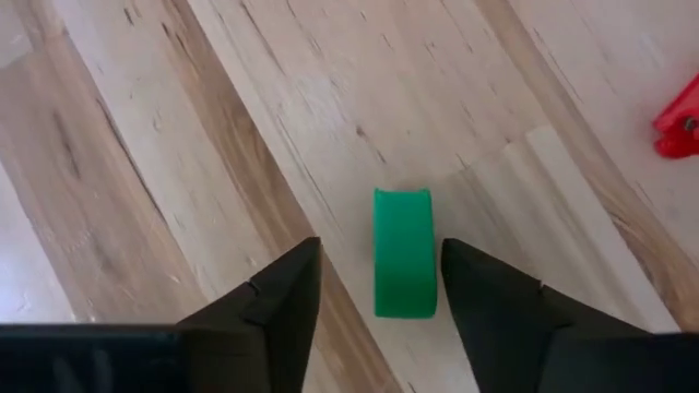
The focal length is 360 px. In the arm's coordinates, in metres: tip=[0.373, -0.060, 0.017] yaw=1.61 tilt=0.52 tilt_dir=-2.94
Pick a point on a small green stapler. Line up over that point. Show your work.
Small green stapler: at (404, 253)
Spot straight below the gripper: (384, 261)
Gap right in the picture ≈ 0.006 m
Gap up in the picture ≈ 0.003 m
Picture right, in the arm's axes = (cos(yaw), sin(yaw)) = (cos(1.61), sin(1.61)) = (-0.039, 0.999)
Picture up, in the arm's axes = (-sin(yaw), cos(yaw)) = (-0.999, -0.039)
Move = gap right * picture right + gap up * picture up = 0.006 * (-0.039, 0.999) + 0.003 * (-0.999, -0.039) = (-0.003, 0.006) m
Goal = tip + move = (0.373, -0.060) + (-0.003, 0.006) = (0.370, -0.054) m
Distance to move = sqrt((-0.003)^2 + 0.006^2) = 0.007 m
Lined up already (within 0.02 m)? 0.007 < 0.02, so yes
